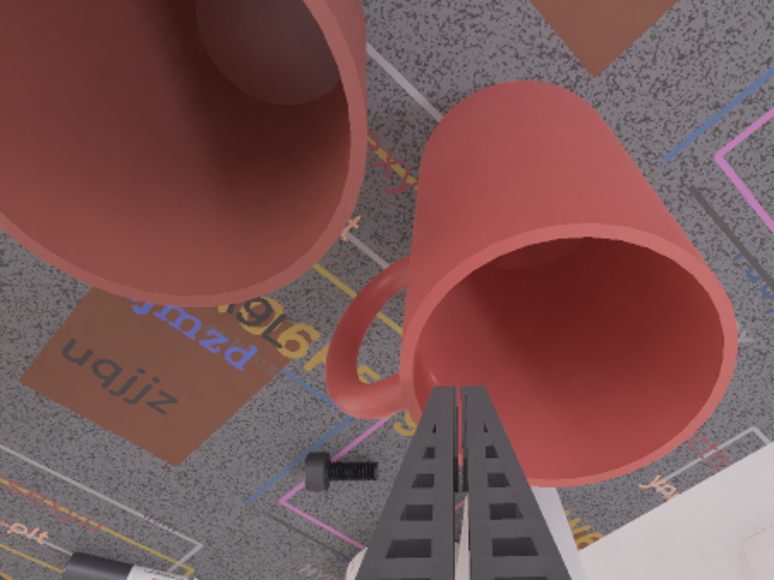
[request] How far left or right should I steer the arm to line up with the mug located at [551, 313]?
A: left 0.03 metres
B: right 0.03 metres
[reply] B
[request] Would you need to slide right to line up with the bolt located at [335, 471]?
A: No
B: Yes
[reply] A
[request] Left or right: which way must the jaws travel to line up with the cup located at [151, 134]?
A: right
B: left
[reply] B
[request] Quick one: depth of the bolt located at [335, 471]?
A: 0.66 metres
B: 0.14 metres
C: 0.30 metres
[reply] C
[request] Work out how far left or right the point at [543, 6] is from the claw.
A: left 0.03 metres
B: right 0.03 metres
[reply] B
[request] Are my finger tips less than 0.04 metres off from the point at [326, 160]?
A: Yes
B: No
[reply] B
